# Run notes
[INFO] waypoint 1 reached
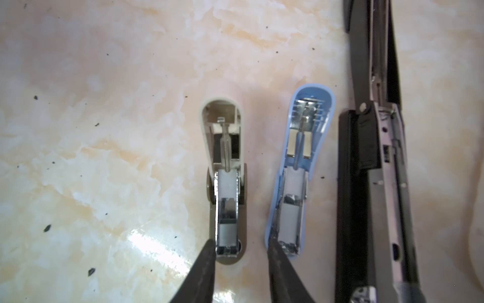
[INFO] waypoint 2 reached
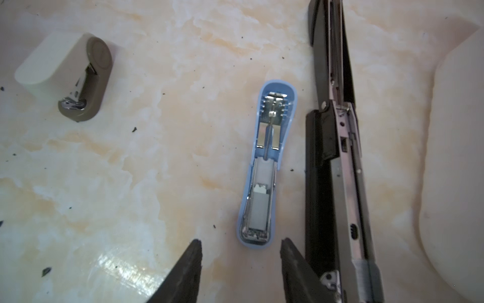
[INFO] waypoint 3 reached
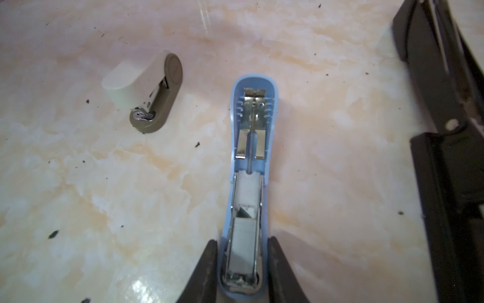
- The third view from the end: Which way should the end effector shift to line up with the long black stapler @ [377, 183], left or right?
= right
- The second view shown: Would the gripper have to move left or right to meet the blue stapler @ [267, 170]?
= right
